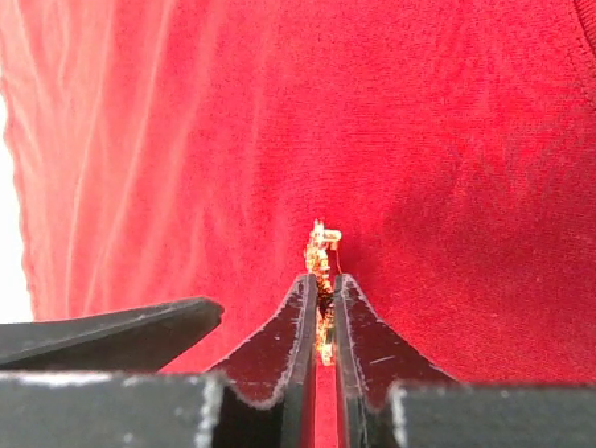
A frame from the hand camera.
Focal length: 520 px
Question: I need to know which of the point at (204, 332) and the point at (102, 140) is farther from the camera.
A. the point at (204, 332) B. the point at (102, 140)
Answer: B.

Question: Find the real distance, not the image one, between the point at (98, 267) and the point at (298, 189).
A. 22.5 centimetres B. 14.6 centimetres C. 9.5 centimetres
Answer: A.

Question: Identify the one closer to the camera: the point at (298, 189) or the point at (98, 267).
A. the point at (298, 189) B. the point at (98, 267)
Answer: A.

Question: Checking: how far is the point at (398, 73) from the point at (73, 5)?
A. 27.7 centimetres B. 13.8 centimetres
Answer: A.

